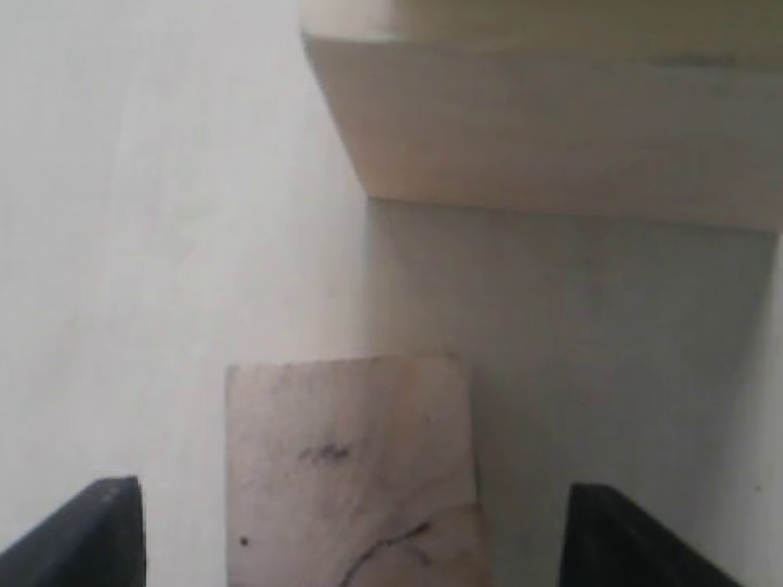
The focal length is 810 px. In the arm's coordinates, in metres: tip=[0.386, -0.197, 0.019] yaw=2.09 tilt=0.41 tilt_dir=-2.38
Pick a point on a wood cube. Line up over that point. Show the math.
Wood cube: pixel (353, 530)
Spot straight below the gripper: (365, 538)
Error right in the image ≈ -0.002 m
Error up in the image ≈ 0.001 m
Image right, in the arm's axes = (cos(yaw), sin(yaw)) = (cos(2.09), sin(2.09)) = (-0.496, 0.868)
Image up, in the arm's axes = (-sin(yaw), cos(yaw)) = (-0.868, -0.496)
Move = error right * image right + error up * image up = -0.002 * (-0.496, 0.868) + 0.001 * (-0.868, -0.496) = (0.000, -0.002) m
Target = tip + move = (0.386, -0.197) + (0.000, -0.002) = (0.386, -0.199) m
Distance to move = sqrt(0.000^2 + (-0.002)^2) = 0.002 m
Lined up before moving (within 0.02 m)? 0.002 < 0.02, so yes
